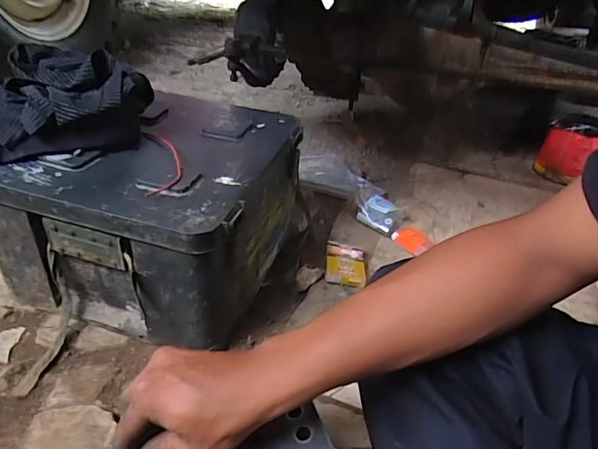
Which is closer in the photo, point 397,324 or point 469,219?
point 397,324

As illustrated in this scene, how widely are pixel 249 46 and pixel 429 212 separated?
1.779 feet

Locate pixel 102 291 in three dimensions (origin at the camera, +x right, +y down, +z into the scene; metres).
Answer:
(-0.284, 0.097, 0.652)

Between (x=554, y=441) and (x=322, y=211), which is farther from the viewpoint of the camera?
(x=322, y=211)

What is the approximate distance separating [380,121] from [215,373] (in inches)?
49.64

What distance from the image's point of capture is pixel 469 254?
1.153 feet

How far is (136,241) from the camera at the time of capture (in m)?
0.535

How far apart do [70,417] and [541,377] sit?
0.514 meters

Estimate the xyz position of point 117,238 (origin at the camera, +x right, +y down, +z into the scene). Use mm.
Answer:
(-223, 17, 552)

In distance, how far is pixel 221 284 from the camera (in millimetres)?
586

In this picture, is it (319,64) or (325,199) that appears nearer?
(319,64)

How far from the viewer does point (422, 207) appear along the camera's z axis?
103.7 cm

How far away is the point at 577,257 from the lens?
32.4 centimetres

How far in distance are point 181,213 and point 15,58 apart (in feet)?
1.339

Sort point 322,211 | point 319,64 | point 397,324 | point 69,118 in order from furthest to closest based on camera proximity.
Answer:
point 322,211
point 319,64
point 69,118
point 397,324

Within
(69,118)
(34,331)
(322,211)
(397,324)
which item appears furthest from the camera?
(322,211)

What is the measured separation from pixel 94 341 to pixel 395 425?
459mm

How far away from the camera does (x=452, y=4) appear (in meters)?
0.751

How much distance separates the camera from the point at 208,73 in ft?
6.264

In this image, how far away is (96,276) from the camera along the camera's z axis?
63.2 cm

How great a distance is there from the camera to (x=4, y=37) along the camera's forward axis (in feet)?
4.244

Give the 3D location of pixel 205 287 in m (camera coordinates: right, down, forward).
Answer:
(-0.117, 0.079, 0.560)

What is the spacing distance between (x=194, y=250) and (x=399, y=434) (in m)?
0.287
